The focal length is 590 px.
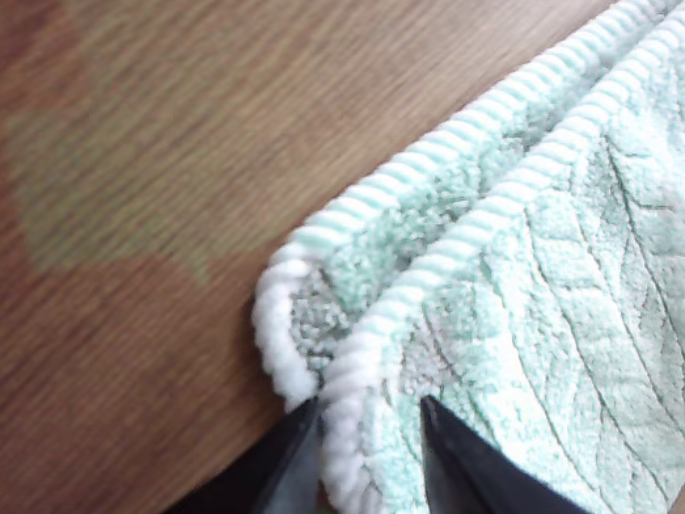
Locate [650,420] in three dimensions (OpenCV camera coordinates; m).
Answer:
(0.103, 0.054, 0.195)

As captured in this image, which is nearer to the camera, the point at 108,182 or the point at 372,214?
the point at 108,182

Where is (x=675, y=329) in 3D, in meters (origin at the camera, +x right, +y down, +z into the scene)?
(0.115, 0.025, 0.204)

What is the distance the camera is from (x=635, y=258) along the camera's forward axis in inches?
7.66

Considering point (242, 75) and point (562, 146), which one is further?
point (562, 146)

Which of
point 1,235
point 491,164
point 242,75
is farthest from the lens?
point 491,164

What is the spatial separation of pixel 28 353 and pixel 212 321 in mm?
37

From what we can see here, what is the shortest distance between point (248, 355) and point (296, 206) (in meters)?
0.038

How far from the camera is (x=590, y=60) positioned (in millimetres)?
188

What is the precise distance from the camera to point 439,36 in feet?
0.556

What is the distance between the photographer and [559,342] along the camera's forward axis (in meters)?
0.176

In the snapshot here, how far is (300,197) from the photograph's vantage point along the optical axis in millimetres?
147

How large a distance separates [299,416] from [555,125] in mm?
119

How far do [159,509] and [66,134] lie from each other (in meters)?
0.082

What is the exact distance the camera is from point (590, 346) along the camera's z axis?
182mm

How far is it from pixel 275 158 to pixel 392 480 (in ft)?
0.274

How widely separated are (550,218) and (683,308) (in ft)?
0.232

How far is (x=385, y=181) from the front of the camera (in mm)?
151

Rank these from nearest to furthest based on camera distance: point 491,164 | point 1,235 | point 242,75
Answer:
point 1,235 < point 242,75 < point 491,164

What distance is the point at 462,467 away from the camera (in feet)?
0.310

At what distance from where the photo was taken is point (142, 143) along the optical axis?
0.130 m

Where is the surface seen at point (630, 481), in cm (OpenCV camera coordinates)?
(9.3, 7.3, 18.8)

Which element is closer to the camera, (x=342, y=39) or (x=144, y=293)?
(x=144, y=293)
